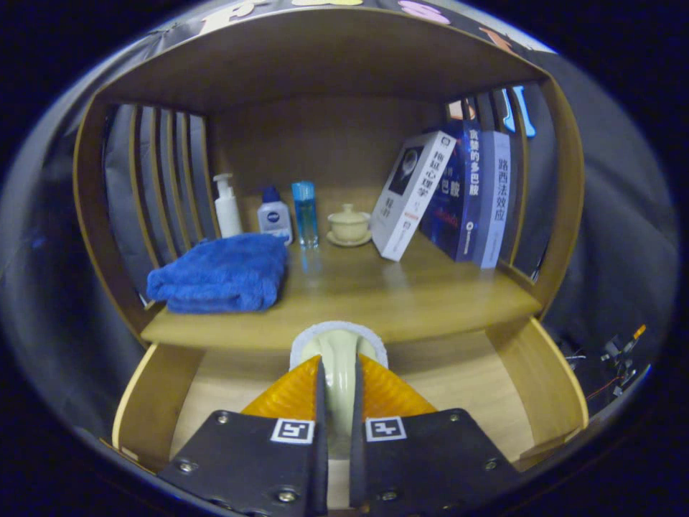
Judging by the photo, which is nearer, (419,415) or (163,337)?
(419,415)

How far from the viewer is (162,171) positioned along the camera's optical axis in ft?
0.841

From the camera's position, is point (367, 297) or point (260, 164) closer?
point (367, 297)

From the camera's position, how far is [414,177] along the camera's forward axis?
33.9cm

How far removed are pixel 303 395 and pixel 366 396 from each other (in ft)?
0.093

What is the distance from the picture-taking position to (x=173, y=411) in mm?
181

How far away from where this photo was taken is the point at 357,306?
0.271m

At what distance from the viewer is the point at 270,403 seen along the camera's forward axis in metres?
0.078

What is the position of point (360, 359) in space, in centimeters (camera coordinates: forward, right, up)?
(12.9, 1.0, -6.9)

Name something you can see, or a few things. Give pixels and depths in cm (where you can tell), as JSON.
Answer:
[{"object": "blue bottle", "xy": [304, 205], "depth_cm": 40.0}, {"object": "shelf roof", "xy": [321, 65]}, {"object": "small white bottle", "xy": [274, 215], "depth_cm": 42.4}, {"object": "open wooden drawer", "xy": [153, 401]}, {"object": "countertop", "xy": [393, 301], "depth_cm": 27.7}, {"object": "white pump bottle", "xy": [227, 207], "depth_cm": 40.0}]

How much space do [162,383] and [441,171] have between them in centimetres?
52.1

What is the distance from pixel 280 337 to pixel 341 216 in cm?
27.2

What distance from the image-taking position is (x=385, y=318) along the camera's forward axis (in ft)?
0.814

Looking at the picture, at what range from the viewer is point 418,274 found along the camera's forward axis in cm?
33.9

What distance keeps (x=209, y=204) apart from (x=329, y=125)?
315mm

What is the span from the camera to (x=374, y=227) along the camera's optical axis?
0.456 meters

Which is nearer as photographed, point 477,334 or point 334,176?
point 477,334

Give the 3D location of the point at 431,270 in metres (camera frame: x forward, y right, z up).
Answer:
(0.349, 0.136, -0.020)
